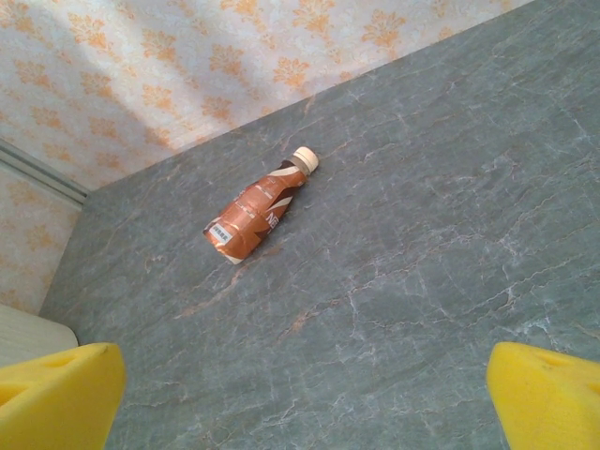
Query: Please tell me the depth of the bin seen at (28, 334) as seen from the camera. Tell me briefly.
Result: The camera is 48.9 centimetres from the bin seen at (28, 334).
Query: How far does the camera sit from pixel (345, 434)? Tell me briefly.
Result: Roughly 30.2 centimetres.
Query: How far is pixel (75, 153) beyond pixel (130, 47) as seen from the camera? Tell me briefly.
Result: The gap is 19.5 centimetres.
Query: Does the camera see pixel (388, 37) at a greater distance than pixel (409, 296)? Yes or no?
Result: Yes
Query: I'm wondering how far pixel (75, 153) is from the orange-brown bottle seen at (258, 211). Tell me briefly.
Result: Around 50.7 centimetres, point to point.
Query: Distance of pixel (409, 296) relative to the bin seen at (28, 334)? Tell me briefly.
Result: It's about 49.9 centimetres.
